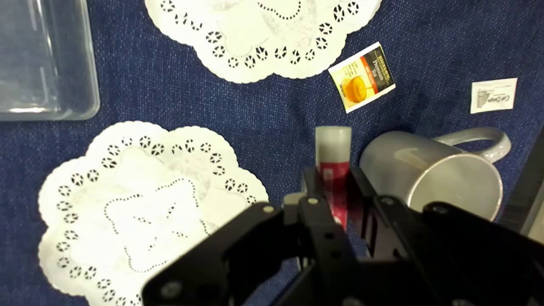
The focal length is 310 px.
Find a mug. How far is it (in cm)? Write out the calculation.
Pixel: (418, 169)
Endpoints: (361, 157), (499, 175)
Apparent size = sqrt((499 - 361)**2 + (175 - 157)**2) = 139 px
Actual size ~ 13.3 cm
Depth = focal length * actual size / apparent size = 310 * 13.3 / 139 = 29.7 cm
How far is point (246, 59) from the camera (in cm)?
32.8
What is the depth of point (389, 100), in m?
0.365
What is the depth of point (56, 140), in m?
0.325
